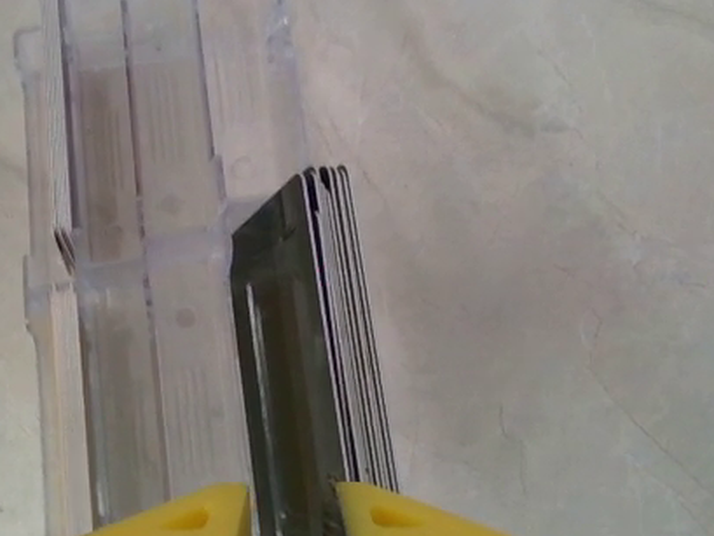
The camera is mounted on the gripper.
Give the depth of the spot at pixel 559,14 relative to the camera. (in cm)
29.3 cm
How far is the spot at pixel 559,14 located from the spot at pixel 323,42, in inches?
3.9 in
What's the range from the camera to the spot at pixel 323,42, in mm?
282 mm
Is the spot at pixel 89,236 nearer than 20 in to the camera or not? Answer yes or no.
Yes
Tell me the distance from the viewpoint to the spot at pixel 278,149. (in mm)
270 mm
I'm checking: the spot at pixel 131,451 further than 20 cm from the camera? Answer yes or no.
Yes
